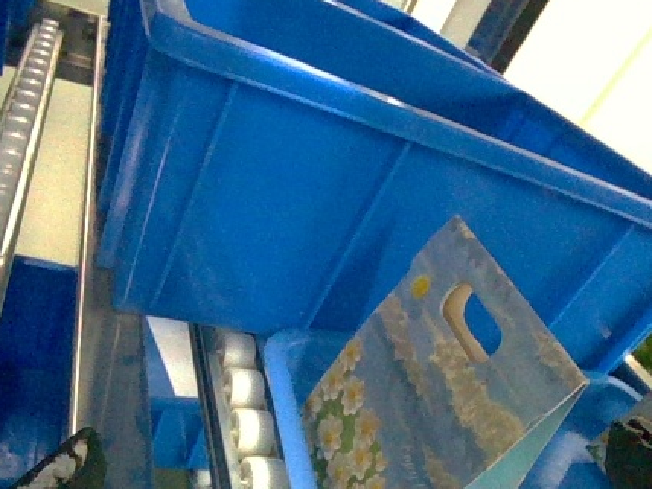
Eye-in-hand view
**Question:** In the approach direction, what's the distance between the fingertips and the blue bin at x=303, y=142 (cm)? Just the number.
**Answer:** 24.2

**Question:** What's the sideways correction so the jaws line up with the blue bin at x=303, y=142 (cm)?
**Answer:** left by 1.1

